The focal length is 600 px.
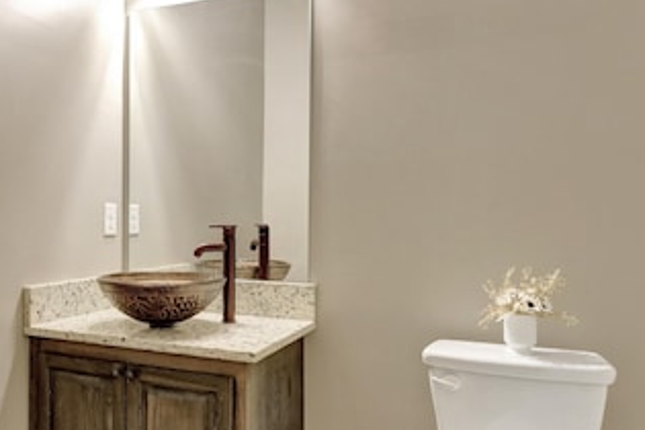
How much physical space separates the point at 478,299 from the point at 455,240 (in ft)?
0.66

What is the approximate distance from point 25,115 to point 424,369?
1.58 metres

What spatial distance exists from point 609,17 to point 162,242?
1676 mm

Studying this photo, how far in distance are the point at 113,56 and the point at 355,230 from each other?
1186mm

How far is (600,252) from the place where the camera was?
2.01 metres

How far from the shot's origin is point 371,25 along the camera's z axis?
2183 mm

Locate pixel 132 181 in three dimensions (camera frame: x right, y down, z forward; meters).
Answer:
(-0.80, -0.14, 2.40)

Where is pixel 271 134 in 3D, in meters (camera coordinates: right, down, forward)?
(-0.20, -0.30, 2.26)

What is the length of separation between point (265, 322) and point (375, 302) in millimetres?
390

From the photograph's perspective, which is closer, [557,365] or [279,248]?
[557,365]

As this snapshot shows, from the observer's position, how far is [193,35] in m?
2.36

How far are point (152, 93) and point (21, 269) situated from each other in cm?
94

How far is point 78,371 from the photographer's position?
1840 mm

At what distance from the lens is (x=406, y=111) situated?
7.06 feet

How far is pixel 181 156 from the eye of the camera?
2.40 m

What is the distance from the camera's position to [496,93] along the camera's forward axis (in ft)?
6.83

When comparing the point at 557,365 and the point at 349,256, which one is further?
the point at 349,256

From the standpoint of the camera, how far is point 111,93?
7.58 ft

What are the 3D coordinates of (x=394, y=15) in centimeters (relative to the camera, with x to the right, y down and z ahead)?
(22, -68, 216)

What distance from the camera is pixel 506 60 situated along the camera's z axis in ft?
6.81
